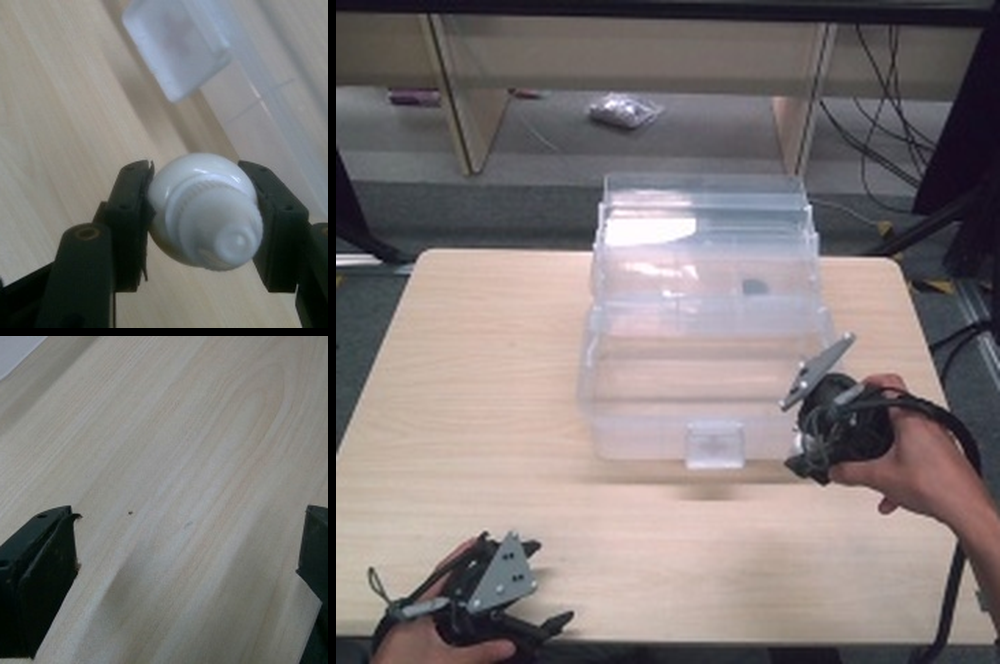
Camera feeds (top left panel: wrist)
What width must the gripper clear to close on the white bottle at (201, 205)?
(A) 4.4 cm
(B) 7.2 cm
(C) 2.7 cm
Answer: (C) 2.7 cm
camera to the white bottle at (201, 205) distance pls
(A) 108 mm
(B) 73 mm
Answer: (B) 73 mm
